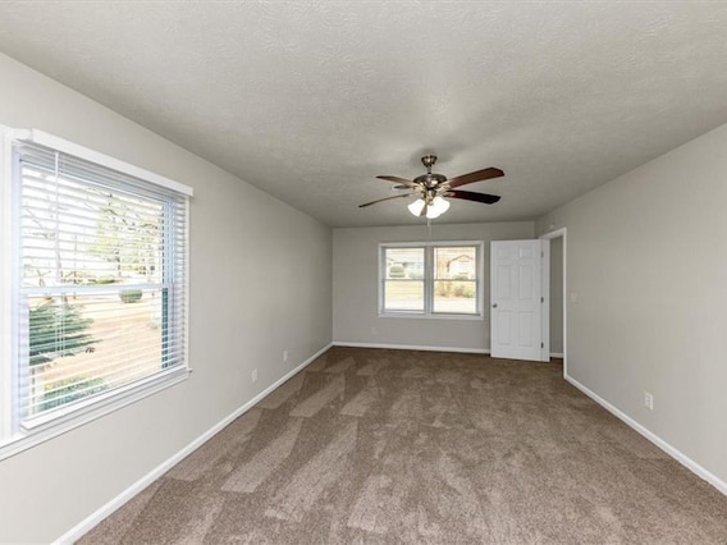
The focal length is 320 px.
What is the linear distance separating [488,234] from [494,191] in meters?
2.19

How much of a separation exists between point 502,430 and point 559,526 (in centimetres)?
110

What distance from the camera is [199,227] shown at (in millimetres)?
2639

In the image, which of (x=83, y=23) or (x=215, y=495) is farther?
(x=215, y=495)

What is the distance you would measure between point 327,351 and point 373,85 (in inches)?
191

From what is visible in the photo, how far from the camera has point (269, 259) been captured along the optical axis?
3828 millimetres

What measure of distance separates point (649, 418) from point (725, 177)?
6.53 feet

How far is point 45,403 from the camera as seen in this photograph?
1615 millimetres

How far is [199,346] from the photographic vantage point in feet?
8.72

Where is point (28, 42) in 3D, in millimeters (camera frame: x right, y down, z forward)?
(-1426, -980, 1379)

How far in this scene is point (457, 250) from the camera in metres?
5.86

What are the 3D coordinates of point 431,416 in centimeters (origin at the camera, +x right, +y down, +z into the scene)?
(69, 144, 315)

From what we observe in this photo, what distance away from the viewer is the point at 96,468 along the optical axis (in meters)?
1.85

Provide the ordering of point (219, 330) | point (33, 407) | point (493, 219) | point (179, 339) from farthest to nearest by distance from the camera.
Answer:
point (493, 219), point (219, 330), point (179, 339), point (33, 407)

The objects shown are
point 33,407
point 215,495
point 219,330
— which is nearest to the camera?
point 33,407

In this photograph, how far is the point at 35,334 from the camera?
1.57 meters

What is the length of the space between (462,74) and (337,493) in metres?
2.53

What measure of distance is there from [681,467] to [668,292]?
50.9 inches

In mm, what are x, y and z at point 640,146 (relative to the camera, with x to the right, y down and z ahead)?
(2124, -965, 2373)

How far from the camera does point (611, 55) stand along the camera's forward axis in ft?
4.53

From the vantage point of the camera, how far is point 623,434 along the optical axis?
273cm

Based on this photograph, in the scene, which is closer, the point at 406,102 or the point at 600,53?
the point at 600,53

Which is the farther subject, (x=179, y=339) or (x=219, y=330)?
(x=219, y=330)
